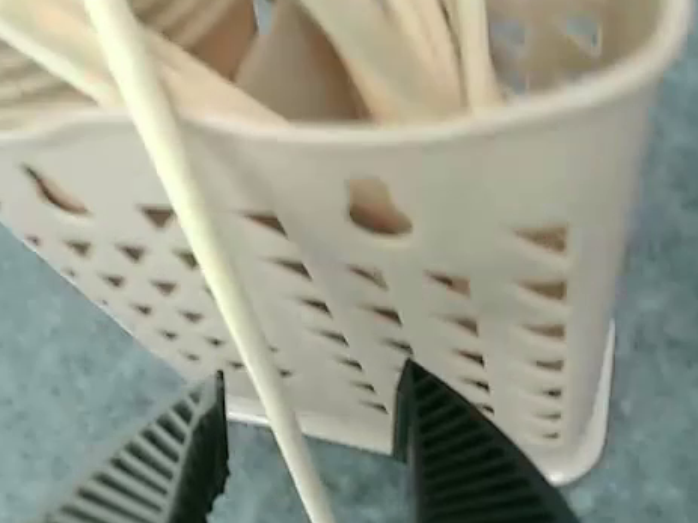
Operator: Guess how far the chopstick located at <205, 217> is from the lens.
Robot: 4.3 in
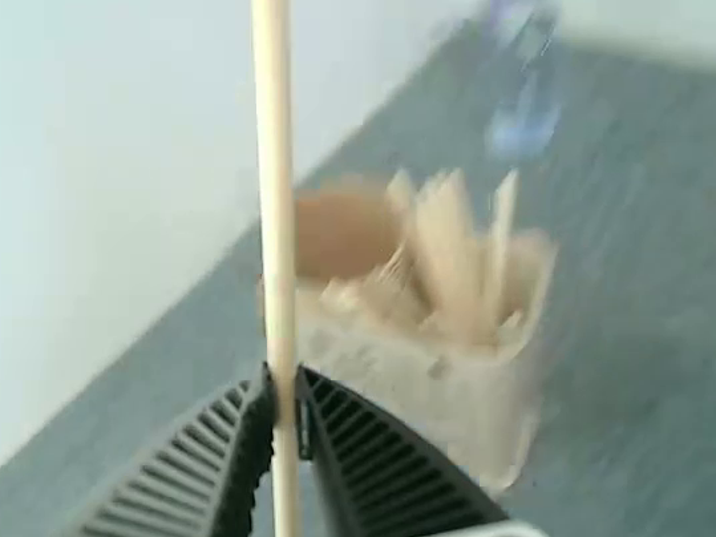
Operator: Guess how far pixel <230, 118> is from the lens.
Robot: 20.7 in
